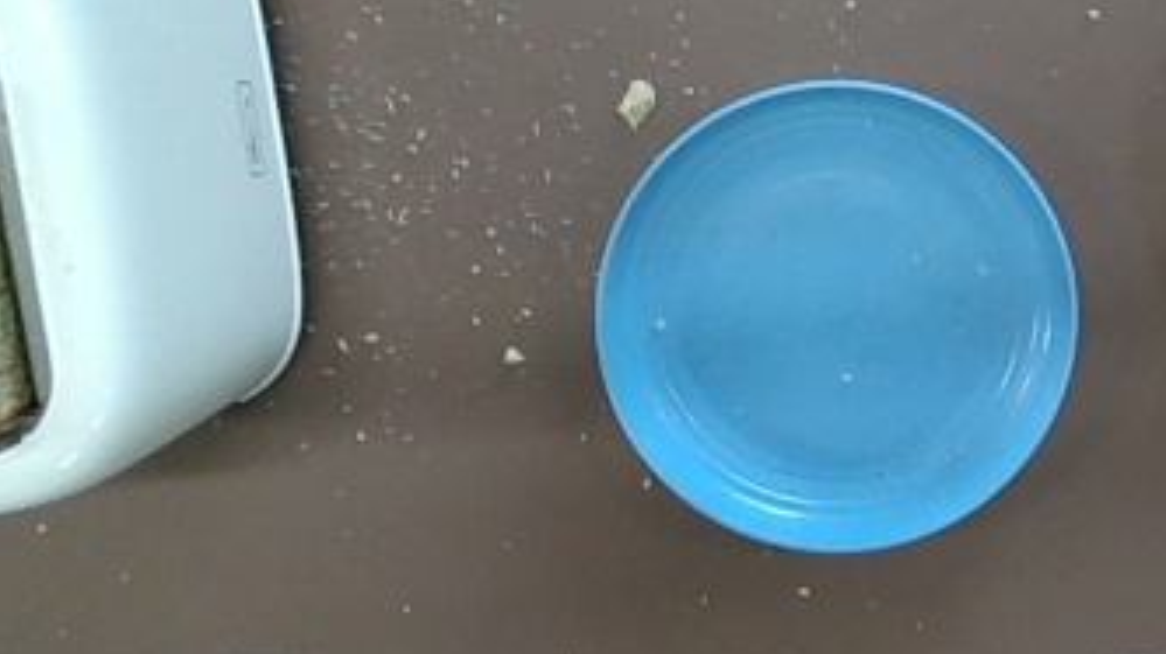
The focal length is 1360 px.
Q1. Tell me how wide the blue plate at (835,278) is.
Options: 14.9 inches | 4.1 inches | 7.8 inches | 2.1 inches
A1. 7.8 inches

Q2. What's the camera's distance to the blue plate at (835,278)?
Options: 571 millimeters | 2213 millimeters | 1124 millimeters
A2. 571 millimeters

